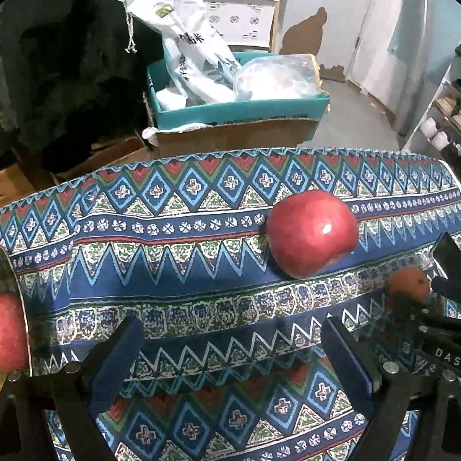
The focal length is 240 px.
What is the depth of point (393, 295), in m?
0.185
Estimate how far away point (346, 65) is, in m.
1.159
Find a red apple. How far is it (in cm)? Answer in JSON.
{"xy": [313, 234], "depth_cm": 15.0}
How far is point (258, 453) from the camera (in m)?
0.128
